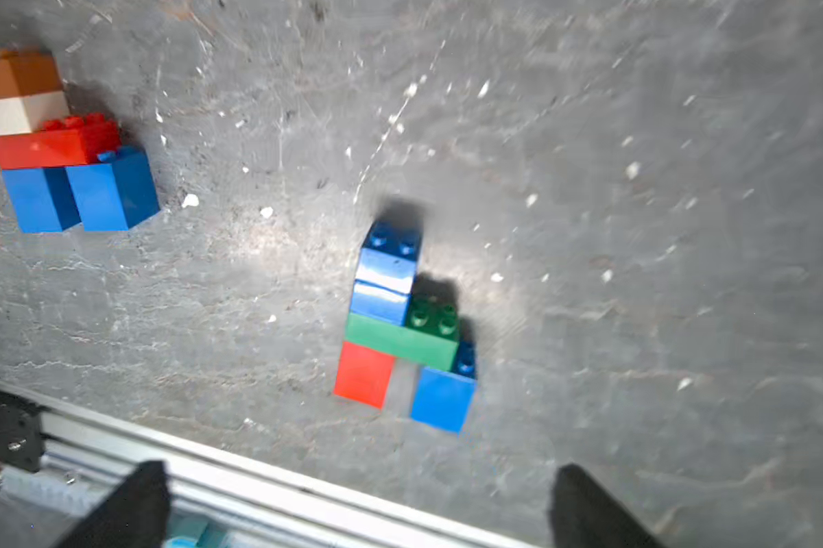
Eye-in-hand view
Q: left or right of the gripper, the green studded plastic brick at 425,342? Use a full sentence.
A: The lateral correction needed for the green studded plastic brick at 425,342 is to the right.
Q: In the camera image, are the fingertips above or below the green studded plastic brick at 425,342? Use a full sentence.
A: The fingertips appear below the green studded plastic brick at 425,342 in the camera image.
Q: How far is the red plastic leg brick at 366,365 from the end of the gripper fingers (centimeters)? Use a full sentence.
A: Right now, the red plastic leg brick at 366,365 is 18.2 cm from the gripper tips.
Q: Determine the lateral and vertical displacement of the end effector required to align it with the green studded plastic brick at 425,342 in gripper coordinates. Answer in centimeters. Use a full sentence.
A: The in-plane displacement from the gripper axis to the green studded plastic brick at 425,342 amounts to 3.1 cm to the right and 8.5 cm down.
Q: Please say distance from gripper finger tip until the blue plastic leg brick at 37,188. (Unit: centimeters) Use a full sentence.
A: The Euclidean distance from the gripper fingertips to the blue plastic leg brick at 37,188 is 28.2 cm.
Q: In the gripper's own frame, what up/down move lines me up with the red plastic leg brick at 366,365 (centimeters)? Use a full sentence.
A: In the gripper's frame, the vertical correction needed to align with the red plastic leg brick at 366,365 is 10.6 cm down.
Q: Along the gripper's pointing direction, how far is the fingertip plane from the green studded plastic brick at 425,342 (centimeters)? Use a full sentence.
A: The remaining forward travel before the fingers are even with the green studded plastic brick at 425,342 is 14.2 cm.
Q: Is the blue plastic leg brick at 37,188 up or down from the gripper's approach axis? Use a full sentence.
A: To aim directly at the blue plastic leg brick at 37,188, the end effector must shift, in its own frame, down.
